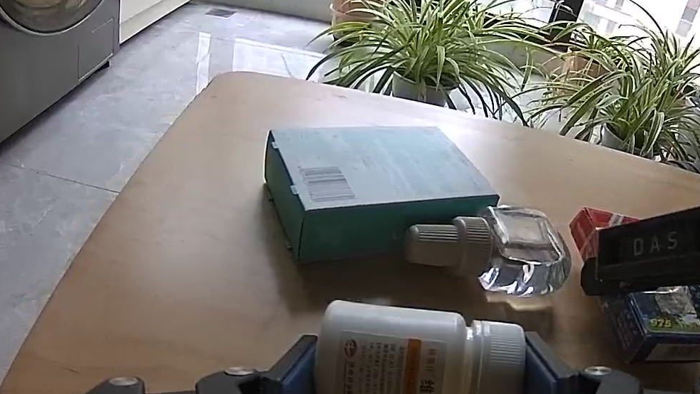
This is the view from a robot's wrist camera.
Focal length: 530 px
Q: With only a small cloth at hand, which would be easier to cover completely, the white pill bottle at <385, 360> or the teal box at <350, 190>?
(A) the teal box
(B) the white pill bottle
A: B
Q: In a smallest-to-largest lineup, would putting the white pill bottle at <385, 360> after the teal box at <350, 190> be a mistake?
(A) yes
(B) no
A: A
